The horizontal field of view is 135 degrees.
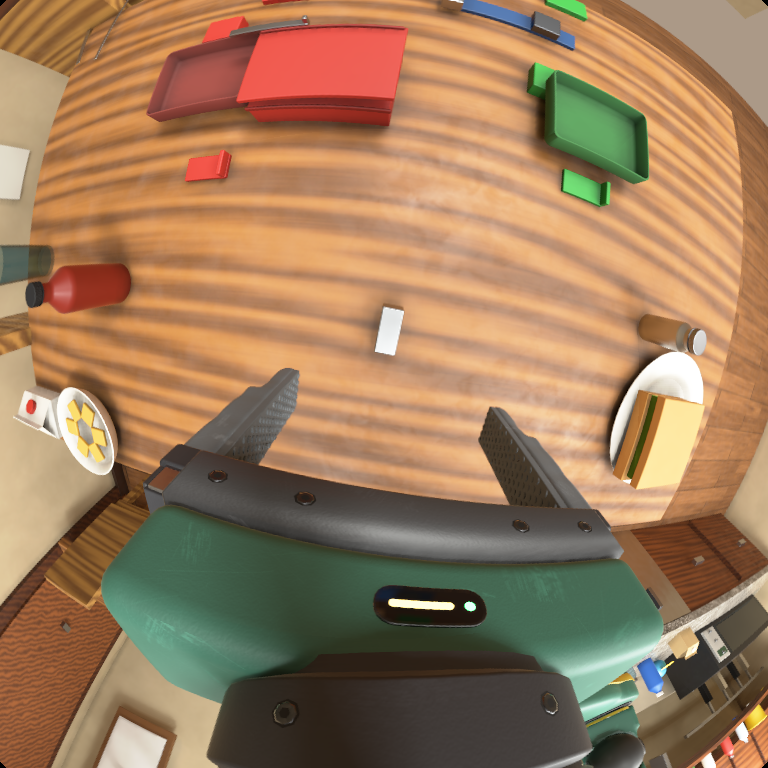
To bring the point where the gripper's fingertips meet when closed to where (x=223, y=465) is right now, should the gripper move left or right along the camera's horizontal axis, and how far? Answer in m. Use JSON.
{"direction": "left", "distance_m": 0.043}

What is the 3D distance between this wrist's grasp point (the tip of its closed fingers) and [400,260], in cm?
25.8

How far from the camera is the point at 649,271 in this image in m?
0.370

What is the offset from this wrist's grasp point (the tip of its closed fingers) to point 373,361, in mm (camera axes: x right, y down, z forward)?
(-19, -43, 237)

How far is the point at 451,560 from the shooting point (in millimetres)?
57

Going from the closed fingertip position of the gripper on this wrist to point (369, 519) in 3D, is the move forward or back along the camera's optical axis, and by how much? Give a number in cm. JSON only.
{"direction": "back", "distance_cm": 12.2}

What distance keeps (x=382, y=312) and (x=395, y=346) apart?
4.3cm

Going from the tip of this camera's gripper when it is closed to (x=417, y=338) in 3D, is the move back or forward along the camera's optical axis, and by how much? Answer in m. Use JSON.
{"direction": "forward", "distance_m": 0.227}

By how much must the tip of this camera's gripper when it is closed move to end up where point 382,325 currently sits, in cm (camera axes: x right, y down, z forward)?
(-0.7, -8.1, 18.5)

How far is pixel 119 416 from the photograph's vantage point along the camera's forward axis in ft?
1.493

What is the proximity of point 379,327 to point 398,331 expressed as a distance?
2.2 cm

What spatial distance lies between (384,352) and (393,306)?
5.6cm

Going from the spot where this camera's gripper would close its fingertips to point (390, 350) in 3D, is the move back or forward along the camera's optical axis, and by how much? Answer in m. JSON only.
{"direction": "forward", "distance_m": 0.195}

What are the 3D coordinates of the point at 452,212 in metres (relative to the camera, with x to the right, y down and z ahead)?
(0.086, -0.214, 0.362)

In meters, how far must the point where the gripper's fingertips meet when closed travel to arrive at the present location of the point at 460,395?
0.269

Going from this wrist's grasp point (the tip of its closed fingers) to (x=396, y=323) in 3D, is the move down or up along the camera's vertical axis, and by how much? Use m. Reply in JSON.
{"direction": "up", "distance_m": 0.083}

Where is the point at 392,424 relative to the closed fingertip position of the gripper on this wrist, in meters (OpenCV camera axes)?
(0.007, 0.043, 0.264)

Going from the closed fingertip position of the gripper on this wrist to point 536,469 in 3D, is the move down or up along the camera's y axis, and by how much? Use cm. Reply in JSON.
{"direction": "down", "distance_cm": 2.1}

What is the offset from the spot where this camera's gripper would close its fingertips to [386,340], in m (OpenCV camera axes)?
(-0.002, -0.064, 0.191)

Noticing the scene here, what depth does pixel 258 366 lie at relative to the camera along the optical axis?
42.5 centimetres
